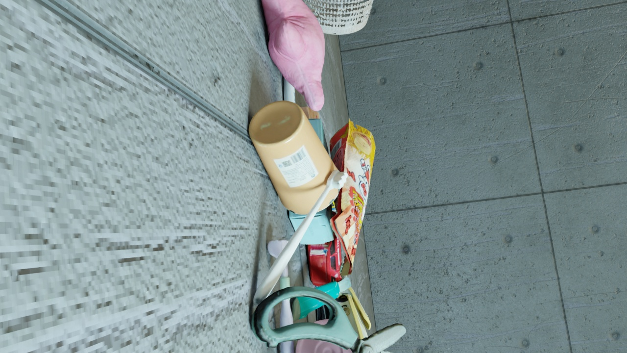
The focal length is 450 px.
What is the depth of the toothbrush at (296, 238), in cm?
44.2
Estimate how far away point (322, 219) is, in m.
0.623
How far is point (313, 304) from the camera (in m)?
0.607
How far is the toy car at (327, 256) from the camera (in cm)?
68.3
